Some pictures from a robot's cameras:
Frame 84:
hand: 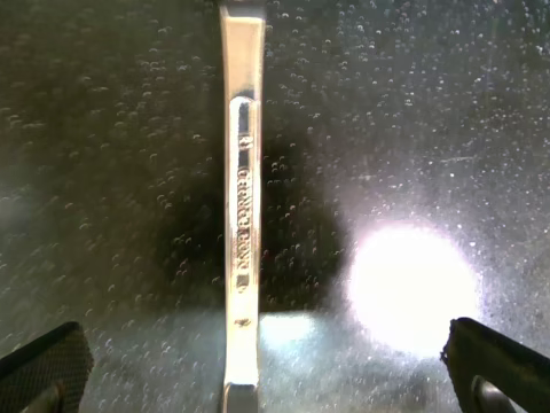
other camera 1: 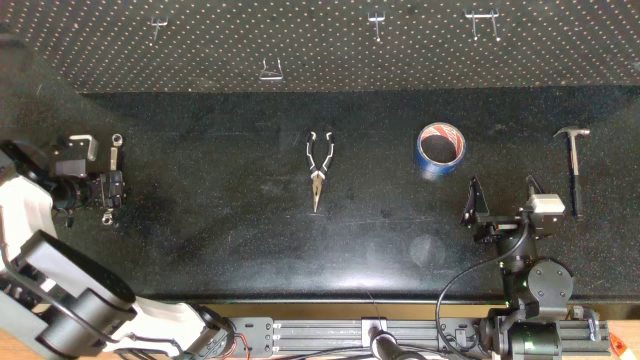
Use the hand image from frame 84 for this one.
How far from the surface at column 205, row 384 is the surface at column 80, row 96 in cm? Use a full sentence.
The vector from the surface at column 80, row 96 to the surface at column 205, row 384 has a length of 11.9cm.
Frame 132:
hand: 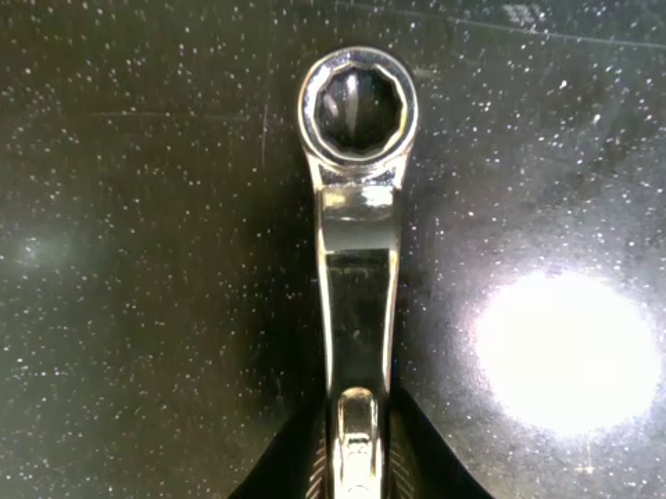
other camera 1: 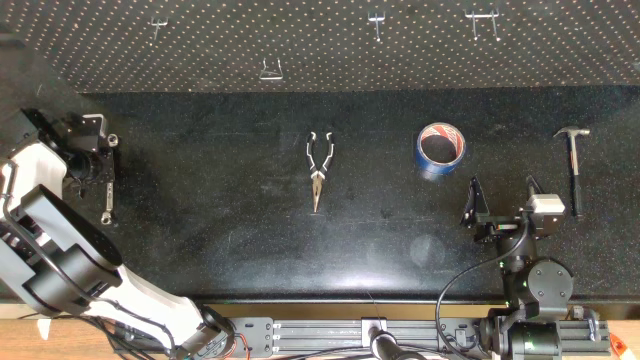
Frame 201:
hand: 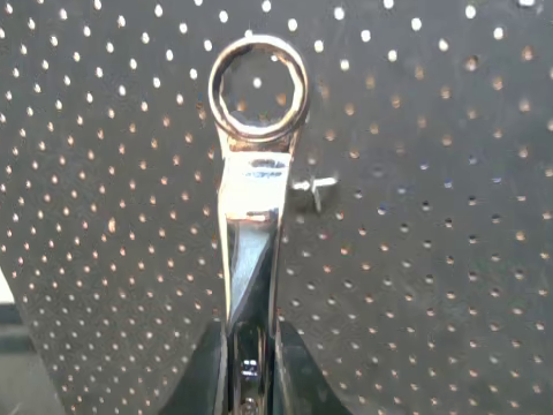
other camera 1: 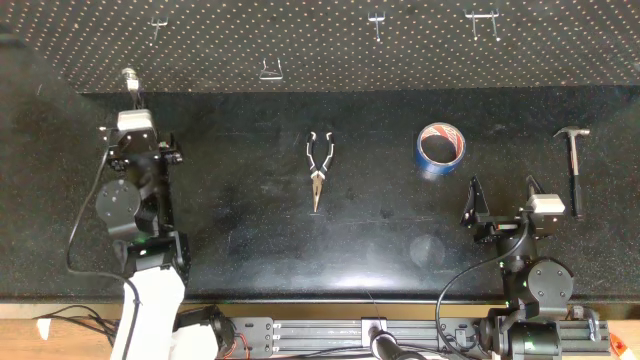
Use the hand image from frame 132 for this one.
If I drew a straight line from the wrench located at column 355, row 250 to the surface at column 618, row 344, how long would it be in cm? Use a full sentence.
Measured in 3D, the distance from the wrench located at column 355, row 250 to the surface at column 618, row 344 is 6.1cm.
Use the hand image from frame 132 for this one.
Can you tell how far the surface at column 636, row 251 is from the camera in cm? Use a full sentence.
Seen from the camera, the surface at column 636, row 251 lies at a depth of 9.3cm.
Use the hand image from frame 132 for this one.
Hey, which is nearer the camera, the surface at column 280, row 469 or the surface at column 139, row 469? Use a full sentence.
In the comparison between the surface at column 280, row 469 and the surface at column 139, row 469, the closer to the camera is the surface at column 280, row 469.
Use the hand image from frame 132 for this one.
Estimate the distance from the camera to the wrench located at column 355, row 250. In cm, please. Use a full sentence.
The distance from the camera to the wrench located at column 355, row 250 is 8.9cm.
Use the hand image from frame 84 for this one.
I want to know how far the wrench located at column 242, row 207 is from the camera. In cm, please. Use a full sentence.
The distance between the lens and the wrench located at column 242, row 207 is 13.8cm.
